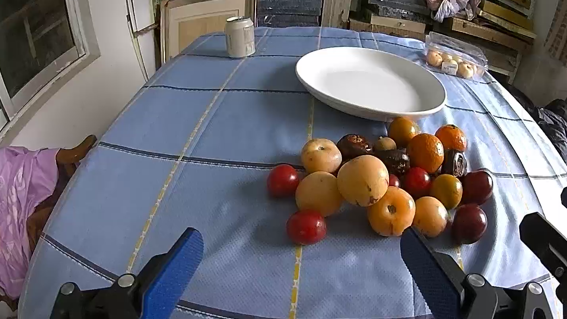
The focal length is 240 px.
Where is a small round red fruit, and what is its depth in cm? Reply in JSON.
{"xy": [306, 225], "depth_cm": 19.1}
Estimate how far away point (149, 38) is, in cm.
119.6
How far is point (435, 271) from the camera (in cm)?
7.5
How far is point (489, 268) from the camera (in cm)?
16.9
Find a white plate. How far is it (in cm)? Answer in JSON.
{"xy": [368, 83], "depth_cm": 40.7}
